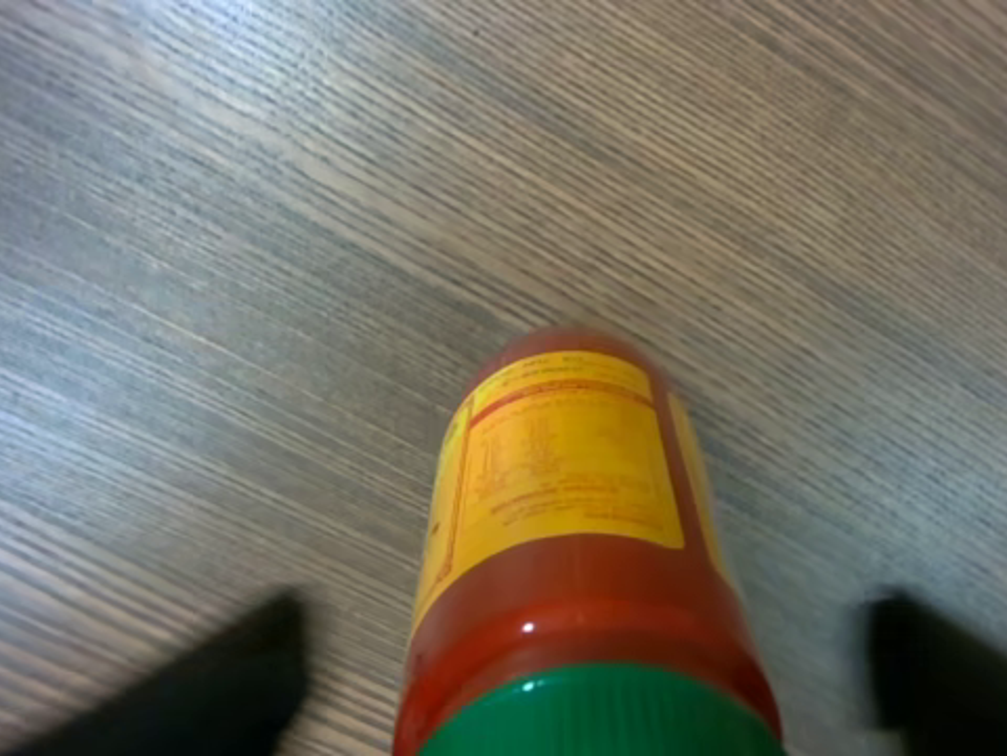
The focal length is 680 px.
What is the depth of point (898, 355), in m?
0.207
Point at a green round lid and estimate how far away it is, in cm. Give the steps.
Position in the image: (580, 710)
Opposite edges: (460, 709), (750, 709)
Size in pixels = 750 - 460 = 290 px
Actual size ≈ 3.7 cm
Depth = focal length * actual size / size in pixels = 680 * 3.7 / 290 = 8.7 cm
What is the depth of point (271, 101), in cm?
18.2
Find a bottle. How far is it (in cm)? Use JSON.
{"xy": [584, 649], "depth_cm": 8.7}
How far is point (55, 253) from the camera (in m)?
0.188
